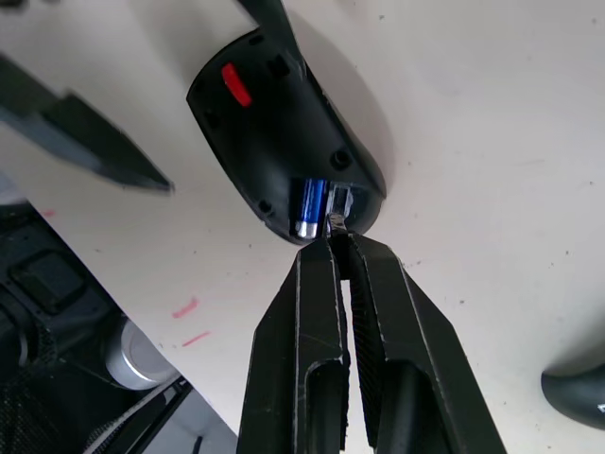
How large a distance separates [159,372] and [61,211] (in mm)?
236

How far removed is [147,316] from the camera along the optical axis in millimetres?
233

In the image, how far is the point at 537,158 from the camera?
16.4cm

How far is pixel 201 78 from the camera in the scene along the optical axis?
15.6 cm

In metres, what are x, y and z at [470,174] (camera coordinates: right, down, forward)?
(0.082, -0.024, 0.171)

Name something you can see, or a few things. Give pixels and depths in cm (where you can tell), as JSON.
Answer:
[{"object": "blue battery", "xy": [310, 203], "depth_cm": 16.3}, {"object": "receiver", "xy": [337, 208]}]

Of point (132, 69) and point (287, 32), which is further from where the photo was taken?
point (132, 69)

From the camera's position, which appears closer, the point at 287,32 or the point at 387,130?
the point at 287,32

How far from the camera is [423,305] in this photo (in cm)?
6.8

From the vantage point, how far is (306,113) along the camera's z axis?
0.152 m

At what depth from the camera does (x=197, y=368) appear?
0.796 feet

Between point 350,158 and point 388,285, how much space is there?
0.094 meters

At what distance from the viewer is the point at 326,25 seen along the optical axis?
159 millimetres

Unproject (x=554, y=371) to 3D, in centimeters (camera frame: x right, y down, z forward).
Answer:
(14.3, 8.1, 19.9)

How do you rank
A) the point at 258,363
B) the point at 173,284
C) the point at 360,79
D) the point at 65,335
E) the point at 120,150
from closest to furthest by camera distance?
the point at 258,363, the point at 120,150, the point at 360,79, the point at 173,284, the point at 65,335

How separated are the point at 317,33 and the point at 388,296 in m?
0.136

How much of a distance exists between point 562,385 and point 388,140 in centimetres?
16.1

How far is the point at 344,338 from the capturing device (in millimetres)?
62
